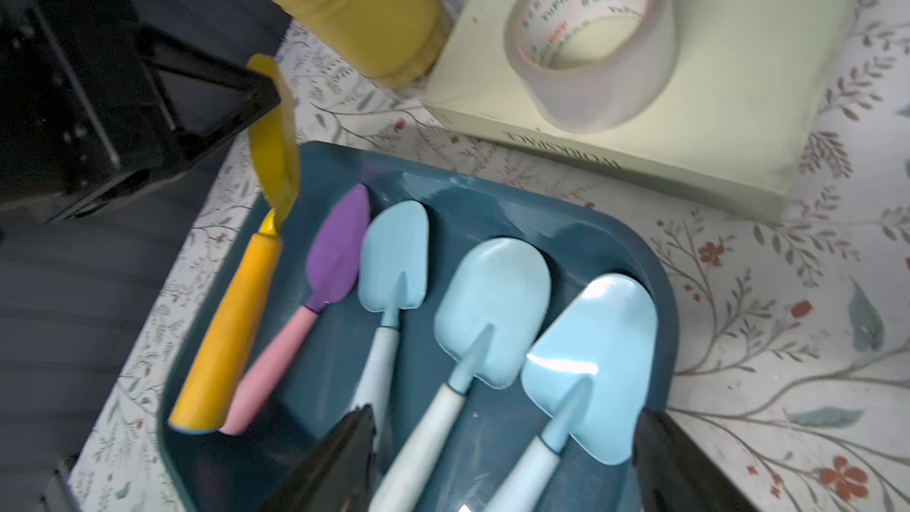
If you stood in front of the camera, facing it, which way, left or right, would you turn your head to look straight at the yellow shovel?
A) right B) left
A
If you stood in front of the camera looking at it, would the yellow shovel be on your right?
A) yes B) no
A
